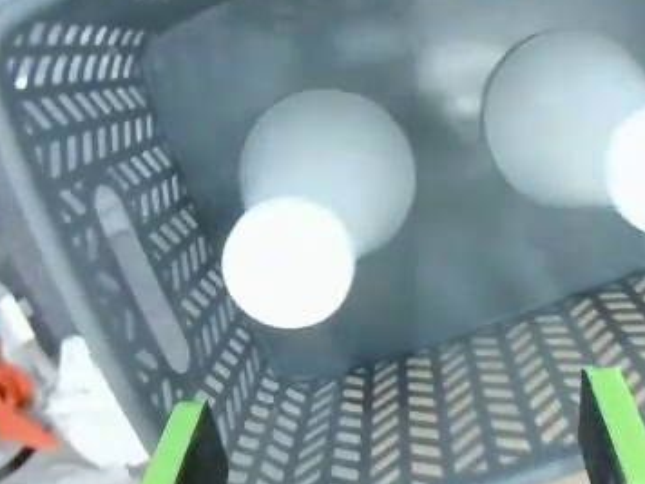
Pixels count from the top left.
Roughly how far is the spot at (111, 410) from the spot at (247, 231) in the actual scene? Tell me briefly.
Somewhere around 1.264 meters.
Depth reading at the spot at (247, 231)? Tell me briefly.
Estimated at 0.190 meters.
Which has the lower depth value, the spot at (89, 432) or the spot at (430, 33)? Answer in a sentence.
Pretty sure it's the spot at (430, 33).
Distance of the spot at (160, 133) from camera < 0.19 meters? Write 1 for yes and 0 for no.
0
